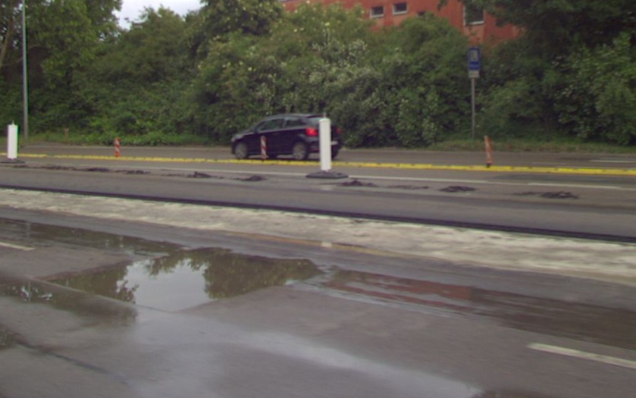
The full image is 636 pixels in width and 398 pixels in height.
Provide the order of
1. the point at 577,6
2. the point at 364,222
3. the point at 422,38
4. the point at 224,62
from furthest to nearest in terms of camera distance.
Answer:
1. the point at 224,62
2. the point at 422,38
3. the point at 577,6
4. the point at 364,222

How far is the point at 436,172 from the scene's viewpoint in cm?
1748

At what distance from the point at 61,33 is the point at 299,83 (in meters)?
19.0

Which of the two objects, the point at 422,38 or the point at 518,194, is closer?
the point at 518,194

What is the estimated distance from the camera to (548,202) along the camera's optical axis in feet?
37.3

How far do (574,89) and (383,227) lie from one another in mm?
16098

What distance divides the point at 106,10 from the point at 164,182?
36033 mm

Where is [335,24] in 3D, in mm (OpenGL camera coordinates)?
(816, 8015, -35290)

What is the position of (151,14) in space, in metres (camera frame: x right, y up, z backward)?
(-9.66, 10.39, -42.69)

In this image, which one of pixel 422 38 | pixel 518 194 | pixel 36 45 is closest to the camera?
pixel 518 194

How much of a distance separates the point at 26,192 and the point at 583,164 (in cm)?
1302

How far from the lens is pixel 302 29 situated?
112 feet

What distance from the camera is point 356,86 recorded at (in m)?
28.4

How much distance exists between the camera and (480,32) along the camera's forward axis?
3411 centimetres

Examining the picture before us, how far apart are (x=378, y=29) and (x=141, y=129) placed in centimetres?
1340

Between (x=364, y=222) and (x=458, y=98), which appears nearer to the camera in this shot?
(x=364, y=222)

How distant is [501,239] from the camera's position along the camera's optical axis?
8.76 metres

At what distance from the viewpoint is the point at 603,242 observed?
8370 millimetres

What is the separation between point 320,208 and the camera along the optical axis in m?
11.2

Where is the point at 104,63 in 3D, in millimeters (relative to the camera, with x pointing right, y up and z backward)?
(-12463, 7686, -43218)

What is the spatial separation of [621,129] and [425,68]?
7.59 metres

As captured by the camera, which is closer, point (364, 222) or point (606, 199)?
point (364, 222)

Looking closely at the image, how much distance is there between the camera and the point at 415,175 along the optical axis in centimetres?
1663
